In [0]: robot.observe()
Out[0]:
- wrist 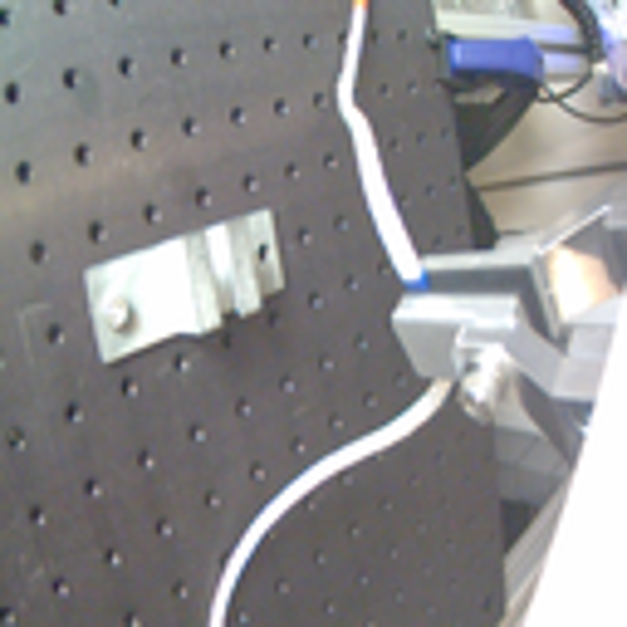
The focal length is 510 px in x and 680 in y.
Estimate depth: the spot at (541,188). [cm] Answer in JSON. {"answer_cm": 102.6}
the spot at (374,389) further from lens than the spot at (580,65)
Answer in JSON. {"answer": false}
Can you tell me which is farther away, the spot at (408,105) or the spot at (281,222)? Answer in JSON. {"answer": "spot at (408,105)"}
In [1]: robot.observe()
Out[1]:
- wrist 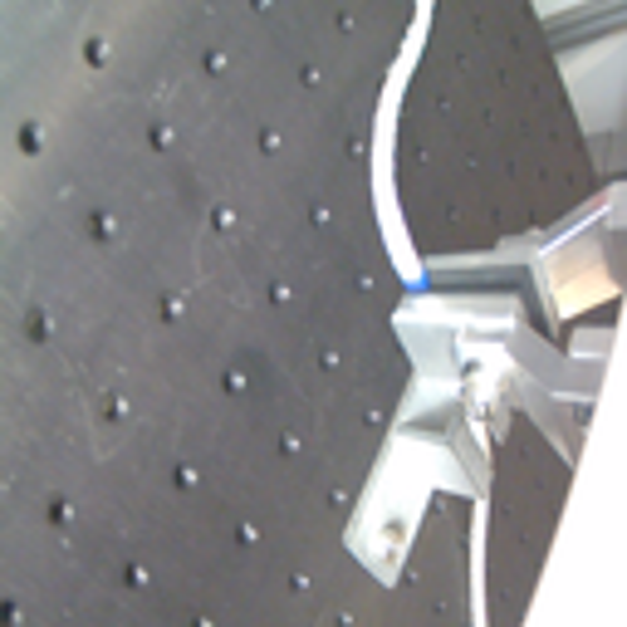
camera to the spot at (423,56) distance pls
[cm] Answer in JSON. {"answer_cm": 19.7}
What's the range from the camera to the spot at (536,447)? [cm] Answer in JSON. {"answer_cm": 24.8}
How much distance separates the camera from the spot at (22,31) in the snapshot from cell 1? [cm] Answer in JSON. {"answer_cm": 10.9}
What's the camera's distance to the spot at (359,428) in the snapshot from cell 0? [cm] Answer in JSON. {"answer_cm": 27.7}
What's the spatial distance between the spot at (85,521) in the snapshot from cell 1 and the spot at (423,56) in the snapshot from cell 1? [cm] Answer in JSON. {"answer_cm": 17.6}
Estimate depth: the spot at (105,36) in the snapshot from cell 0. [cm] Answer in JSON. {"answer_cm": 19.5}
